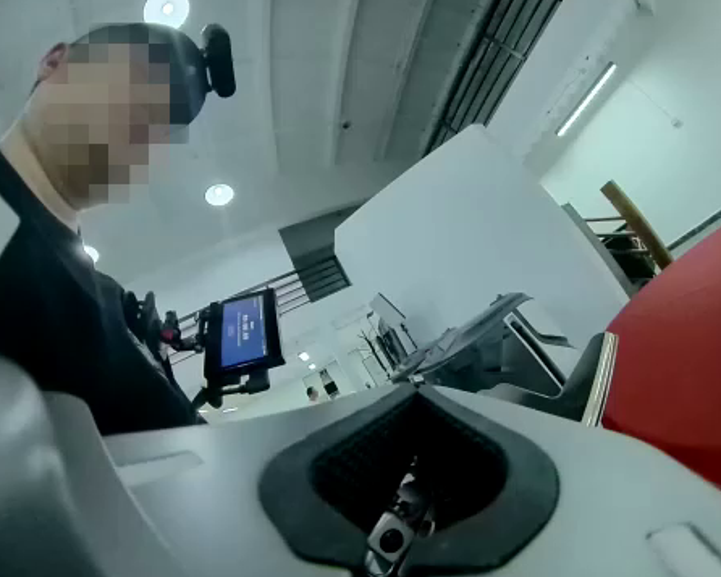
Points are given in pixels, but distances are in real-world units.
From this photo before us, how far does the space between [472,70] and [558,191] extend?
2.199 meters

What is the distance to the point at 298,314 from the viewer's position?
517.0cm

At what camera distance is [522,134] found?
224.9 cm

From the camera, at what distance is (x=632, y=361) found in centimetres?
38.6

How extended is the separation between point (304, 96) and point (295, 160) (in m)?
1.572

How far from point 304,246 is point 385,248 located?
3484mm

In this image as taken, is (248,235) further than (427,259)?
Yes

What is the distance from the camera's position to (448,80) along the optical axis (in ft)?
14.488

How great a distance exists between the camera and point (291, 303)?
528.8cm

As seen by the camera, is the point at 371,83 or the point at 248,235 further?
the point at 248,235

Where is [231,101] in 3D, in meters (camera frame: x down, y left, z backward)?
(-3.358, 2.582, -3.742)

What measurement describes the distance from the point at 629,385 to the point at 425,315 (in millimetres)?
1925

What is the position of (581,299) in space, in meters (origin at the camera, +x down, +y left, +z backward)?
(0.084, -1.142, -0.953)

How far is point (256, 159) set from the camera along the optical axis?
496.2 cm

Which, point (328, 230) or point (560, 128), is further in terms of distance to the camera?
point (328, 230)

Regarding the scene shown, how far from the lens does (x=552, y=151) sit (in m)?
2.564

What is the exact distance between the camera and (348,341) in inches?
193.37

